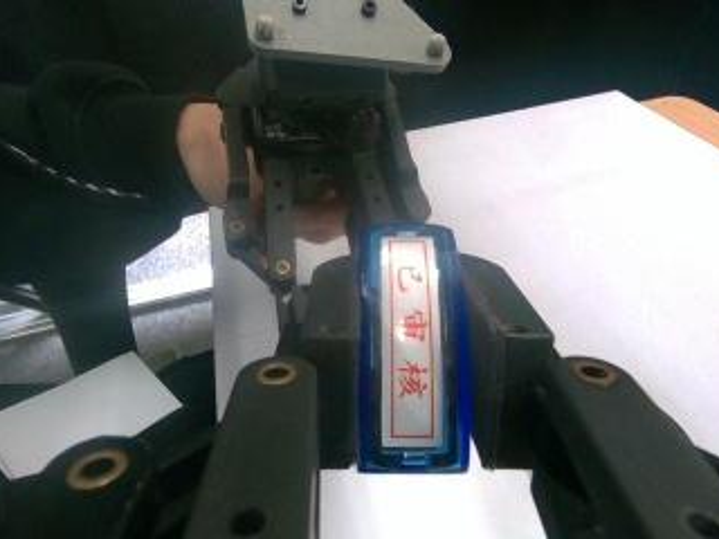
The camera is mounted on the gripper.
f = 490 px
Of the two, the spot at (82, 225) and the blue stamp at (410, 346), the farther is the spot at (82, 225).
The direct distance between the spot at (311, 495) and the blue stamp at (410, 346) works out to 4 cm.
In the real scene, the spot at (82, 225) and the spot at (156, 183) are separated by 7 cm, point to point.
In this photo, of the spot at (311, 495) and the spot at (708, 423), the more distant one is the spot at (708, 423).
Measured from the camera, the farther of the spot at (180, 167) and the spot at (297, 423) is the spot at (180, 167).
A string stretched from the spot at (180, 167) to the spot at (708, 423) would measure 33 cm.
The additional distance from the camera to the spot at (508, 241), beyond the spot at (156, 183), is 11 cm.
